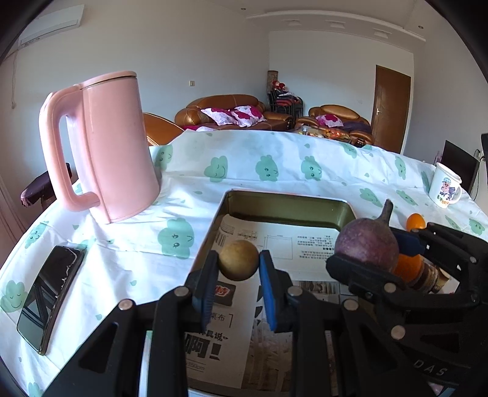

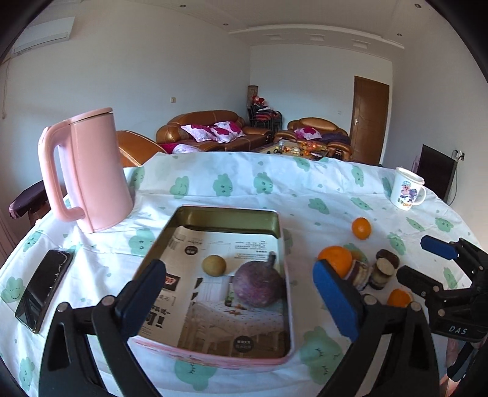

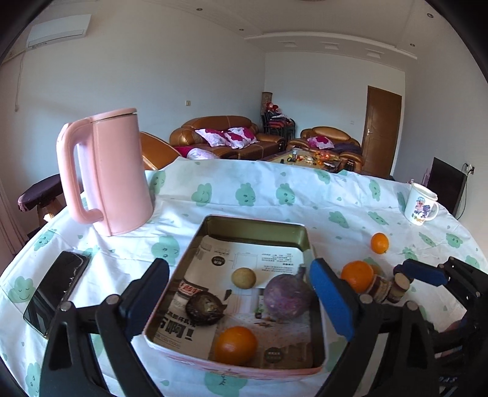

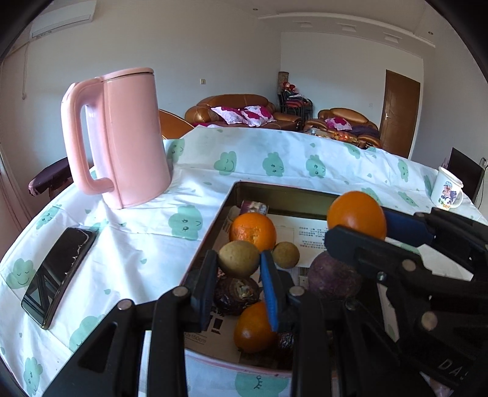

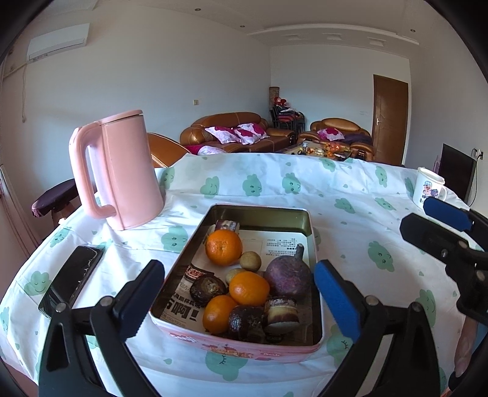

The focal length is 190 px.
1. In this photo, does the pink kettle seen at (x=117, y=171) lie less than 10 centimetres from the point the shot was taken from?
no
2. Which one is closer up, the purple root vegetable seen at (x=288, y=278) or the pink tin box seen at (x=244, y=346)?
the pink tin box
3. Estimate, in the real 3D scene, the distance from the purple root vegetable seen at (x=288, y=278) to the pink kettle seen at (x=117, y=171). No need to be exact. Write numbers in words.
thirty-one centimetres
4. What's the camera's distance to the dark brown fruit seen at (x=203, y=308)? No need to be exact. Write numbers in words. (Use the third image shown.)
sixteen centimetres
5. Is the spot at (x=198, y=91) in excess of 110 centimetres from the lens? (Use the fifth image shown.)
yes
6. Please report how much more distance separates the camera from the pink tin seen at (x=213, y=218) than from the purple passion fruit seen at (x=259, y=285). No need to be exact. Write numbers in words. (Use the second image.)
twelve centimetres
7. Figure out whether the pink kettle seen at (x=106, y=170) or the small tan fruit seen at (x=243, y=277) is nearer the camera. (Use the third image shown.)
the small tan fruit
